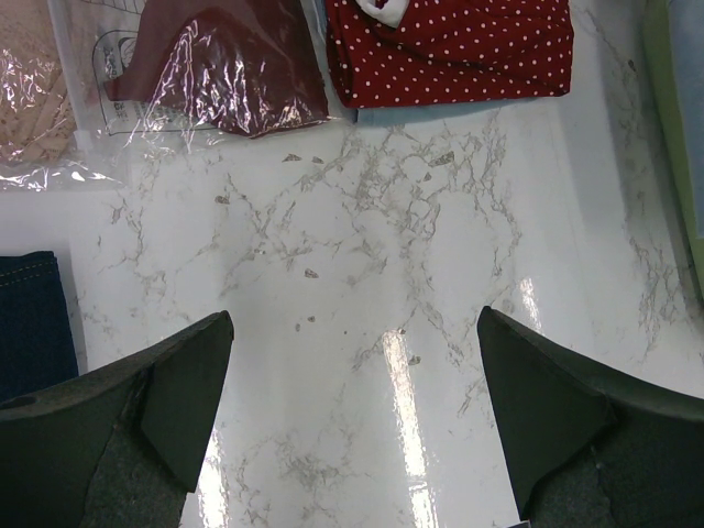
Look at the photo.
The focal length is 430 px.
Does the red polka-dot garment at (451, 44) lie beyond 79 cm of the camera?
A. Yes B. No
B
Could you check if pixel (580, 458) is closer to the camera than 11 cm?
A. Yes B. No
A
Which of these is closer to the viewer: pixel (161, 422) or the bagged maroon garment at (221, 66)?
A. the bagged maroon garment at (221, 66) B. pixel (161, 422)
B
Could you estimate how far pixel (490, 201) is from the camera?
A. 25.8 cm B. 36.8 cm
B
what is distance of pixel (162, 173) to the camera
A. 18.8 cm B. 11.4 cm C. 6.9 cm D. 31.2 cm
D
